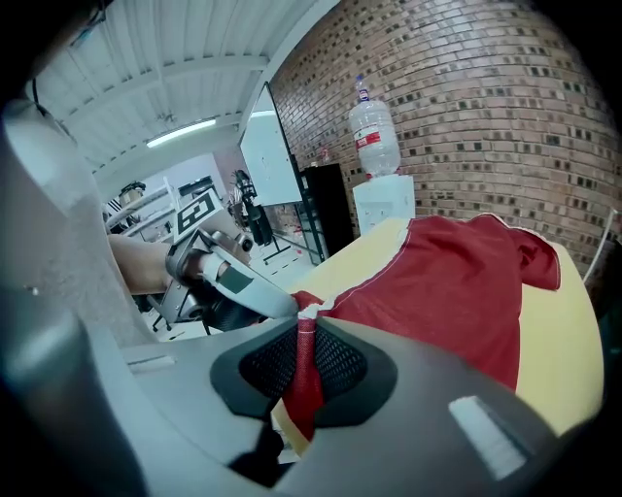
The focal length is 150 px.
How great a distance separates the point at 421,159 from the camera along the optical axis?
75.6cm

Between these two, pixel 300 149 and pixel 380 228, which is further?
pixel 300 149

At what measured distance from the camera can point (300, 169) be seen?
1800 millimetres

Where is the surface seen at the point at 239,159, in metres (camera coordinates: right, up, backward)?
(-1.853, 2.309, -3.382)

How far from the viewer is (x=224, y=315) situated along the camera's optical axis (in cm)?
15.4

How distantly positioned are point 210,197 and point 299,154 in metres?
1.86

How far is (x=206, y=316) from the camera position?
5.80 inches

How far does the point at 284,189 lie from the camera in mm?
1150

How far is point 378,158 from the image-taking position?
0.73 meters

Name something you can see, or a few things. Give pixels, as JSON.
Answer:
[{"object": "clear bottle", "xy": [374, 135]}]

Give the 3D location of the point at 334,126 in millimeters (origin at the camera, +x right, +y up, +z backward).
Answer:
(233, 1090, -1115)

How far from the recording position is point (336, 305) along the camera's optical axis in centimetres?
23.8

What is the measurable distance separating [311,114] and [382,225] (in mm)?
1481

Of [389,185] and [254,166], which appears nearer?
[389,185]

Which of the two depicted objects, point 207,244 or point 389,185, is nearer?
point 207,244

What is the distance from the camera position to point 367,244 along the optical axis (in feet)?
1.37

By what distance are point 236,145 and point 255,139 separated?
8.913 feet

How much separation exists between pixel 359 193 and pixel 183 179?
5931mm
